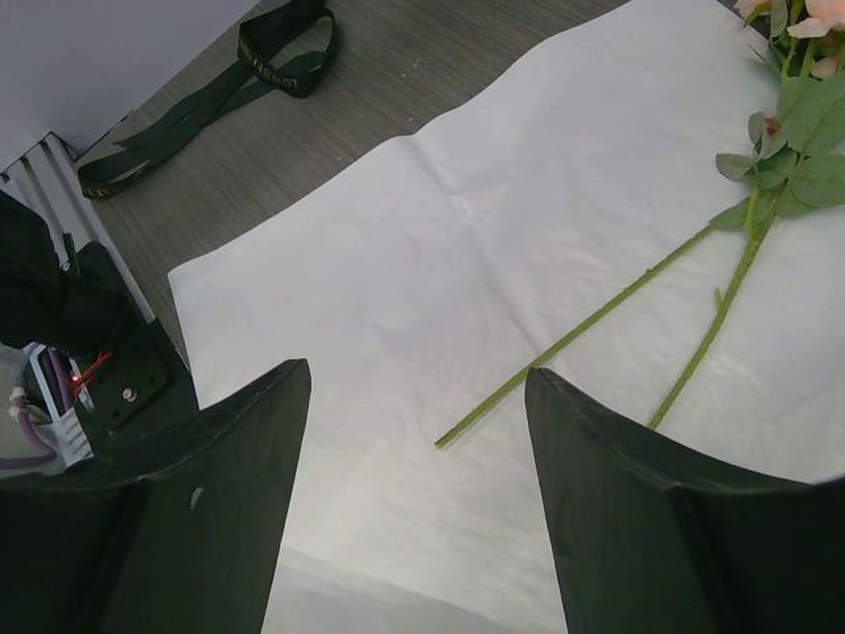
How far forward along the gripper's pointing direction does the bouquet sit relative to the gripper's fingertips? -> 19.1 centimeters
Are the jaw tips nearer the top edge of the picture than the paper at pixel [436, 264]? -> No
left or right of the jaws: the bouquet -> Right
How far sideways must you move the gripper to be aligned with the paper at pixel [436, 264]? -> Right by 1.1 centimeters
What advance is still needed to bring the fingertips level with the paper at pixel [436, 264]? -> 19.9 centimeters
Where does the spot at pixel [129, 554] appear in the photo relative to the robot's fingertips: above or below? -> Below
